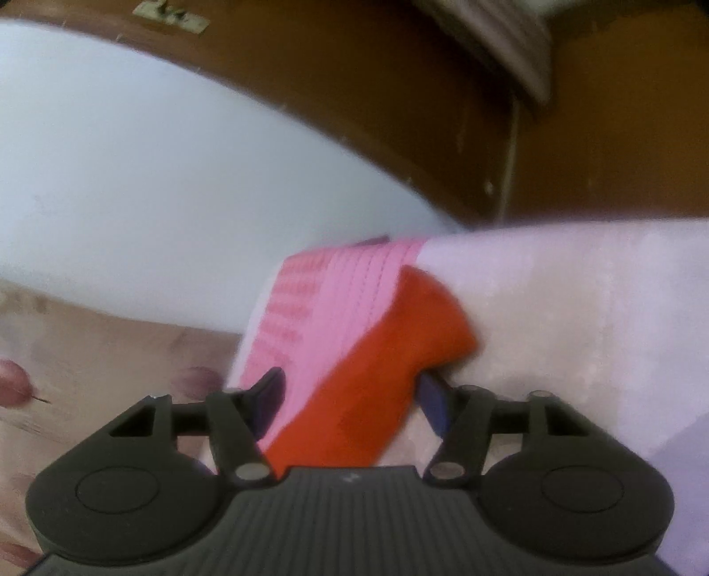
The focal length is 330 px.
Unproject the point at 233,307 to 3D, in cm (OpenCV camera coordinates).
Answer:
(-18.6, 1.2, 47.5)

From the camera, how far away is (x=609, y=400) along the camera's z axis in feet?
0.27

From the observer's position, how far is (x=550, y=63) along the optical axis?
72.7 cm

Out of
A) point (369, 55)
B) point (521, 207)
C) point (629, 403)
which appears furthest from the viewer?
point (521, 207)

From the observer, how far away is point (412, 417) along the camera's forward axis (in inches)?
6.02

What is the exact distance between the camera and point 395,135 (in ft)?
2.00

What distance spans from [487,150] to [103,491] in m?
0.90

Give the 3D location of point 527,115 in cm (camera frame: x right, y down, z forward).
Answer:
(55.1, -59.5, 83.6)

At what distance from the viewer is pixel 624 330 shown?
8.5 cm

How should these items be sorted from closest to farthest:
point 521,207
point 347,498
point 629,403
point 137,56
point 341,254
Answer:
point 347,498 → point 629,403 → point 341,254 → point 137,56 → point 521,207

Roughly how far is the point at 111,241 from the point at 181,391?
253mm

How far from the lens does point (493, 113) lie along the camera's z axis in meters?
0.75

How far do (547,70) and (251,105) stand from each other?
903 millimetres

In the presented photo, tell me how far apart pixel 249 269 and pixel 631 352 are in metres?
0.48

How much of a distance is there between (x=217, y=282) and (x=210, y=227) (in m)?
0.09

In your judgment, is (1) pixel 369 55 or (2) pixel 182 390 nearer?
(2) pixel 182 390

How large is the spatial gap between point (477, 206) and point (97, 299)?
2.566ft

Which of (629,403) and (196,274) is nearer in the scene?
(629,403)

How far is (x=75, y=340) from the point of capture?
349mm

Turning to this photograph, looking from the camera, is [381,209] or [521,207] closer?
[381,209]

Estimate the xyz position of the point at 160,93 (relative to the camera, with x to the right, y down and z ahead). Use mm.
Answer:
(-340, -356, 411)

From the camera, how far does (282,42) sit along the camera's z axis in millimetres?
498

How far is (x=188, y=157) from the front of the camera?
0.44 metres
